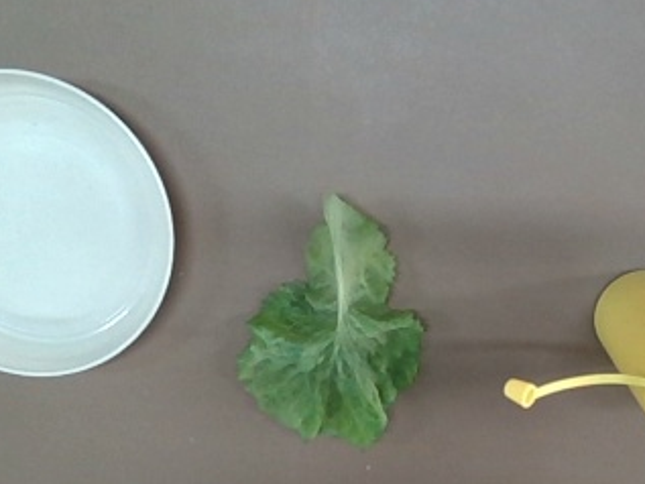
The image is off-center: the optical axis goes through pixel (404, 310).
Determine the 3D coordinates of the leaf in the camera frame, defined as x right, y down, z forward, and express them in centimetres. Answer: [-5.0, 3.2, 52.3]
